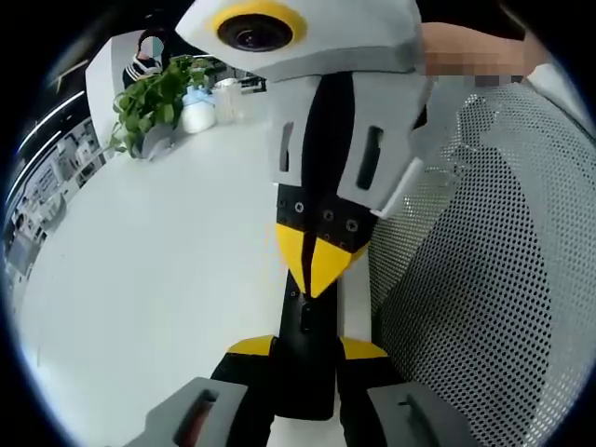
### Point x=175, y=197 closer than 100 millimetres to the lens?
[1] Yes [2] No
[2]

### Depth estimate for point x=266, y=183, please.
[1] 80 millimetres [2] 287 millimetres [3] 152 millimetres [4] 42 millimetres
[2]

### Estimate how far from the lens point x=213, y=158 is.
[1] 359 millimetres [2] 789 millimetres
[1]

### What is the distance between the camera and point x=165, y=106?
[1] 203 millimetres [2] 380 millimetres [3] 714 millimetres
[2]

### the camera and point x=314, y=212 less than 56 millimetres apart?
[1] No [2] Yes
[1]

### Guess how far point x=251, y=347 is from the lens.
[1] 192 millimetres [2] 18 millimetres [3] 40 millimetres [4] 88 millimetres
[4]

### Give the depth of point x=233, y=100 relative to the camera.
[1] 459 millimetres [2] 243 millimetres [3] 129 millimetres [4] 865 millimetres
[1]

